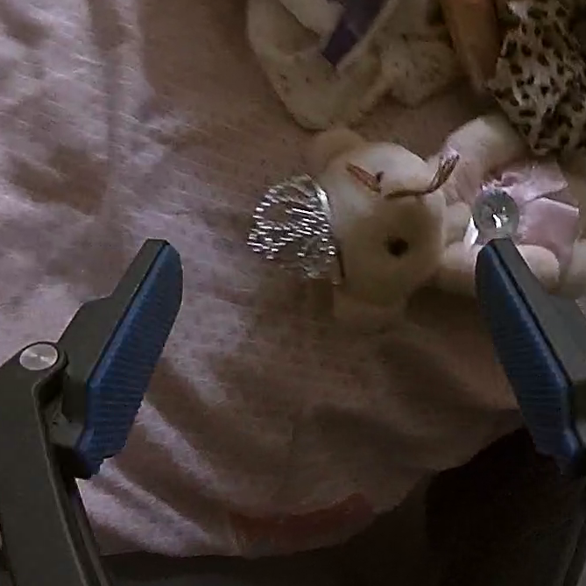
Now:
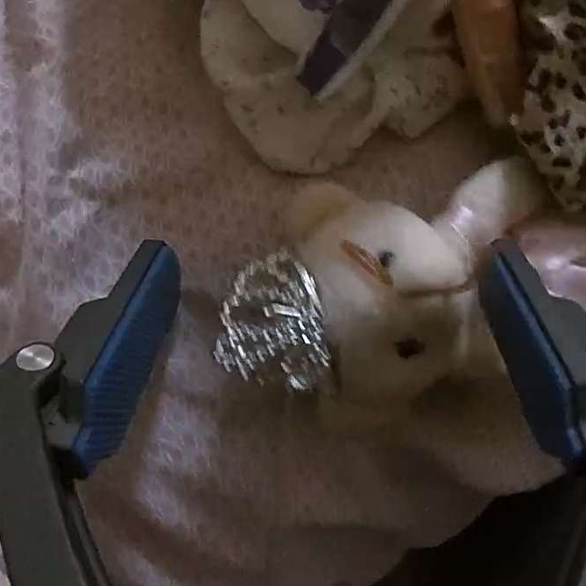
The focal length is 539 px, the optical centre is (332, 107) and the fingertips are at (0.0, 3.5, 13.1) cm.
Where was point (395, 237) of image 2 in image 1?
[388, 161]
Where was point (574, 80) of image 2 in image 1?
[538, 51]
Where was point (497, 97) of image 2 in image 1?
[479, 68]
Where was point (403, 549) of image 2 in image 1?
[417, 473]
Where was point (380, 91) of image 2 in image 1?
[385, 65]
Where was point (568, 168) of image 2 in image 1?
[533, 117]
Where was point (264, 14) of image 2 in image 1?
[295, 6]
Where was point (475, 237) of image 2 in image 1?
[459, 171]
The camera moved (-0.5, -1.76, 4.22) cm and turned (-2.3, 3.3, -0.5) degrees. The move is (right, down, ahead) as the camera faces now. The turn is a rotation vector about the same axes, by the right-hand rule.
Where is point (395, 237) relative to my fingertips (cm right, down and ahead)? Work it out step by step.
Match in image 1: (388, 161)
Lens distortion: small
With the camera's turn undone = (388, 161) rotated by (2.3, -3.3, 0.5) degrees = (356, 139)
Parallax in y = 139 - 237 = -98 px
Pixels from centre = 139 - 107 = 32 px
Depth = (focal length * move down - pixels from centre * move ahead) / parallax = (539 * (-1.76) - 32 * 4.22) / (-98) = (-948.64 - 135.04) / (-98) = -1083.68 / (-98) = 11.1 cm
Right of the camera = (x - centre x) * depth / focal length = (395 - 332) * 11.1 / 539 = 1.3 cm
Down from the camera = (y - centre y) * depth / focal length = (237 - 107) * 11.1 / 539 = 2.7 cm
From the fingertips = (right, down, depth) - fingertips = (1.3, 2.7, 11.1) - (0.0, 3.5, 13.1) = (1.3, -0.8, -2.0) cm
Between the fingers? maybe
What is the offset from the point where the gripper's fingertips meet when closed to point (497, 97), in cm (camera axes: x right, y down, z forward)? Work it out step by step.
Match in image 1: (479, 68)
Lens distortion: small
With the camera's turn undone = (479, 68) rotated by (2.3, -3.3, 0.5) degrees = (447, 48)
Parallax in x = 447 - 497 = -50 px
Pixels from centre = 447 - 332 = 115 px
Depth = (focal length * move right - pixels from centre * move ahead) / parallax = (539 * (-0.5) - 115 * 4.22) / (-50) = (-269.5 - 485.3) / (-50) = -754.8 / (-50) = 15.1 cm
Right of the camera: about 4.8 cm
Down from the camera: about -0.3 cm
From the fingertips = (right, down, depth) - fingertips = (4.8, -0.3, 15.1) - (0.0, 3.5, 13.1) = (4.8, -3.8, 2.0) cm
Between the fingers? no
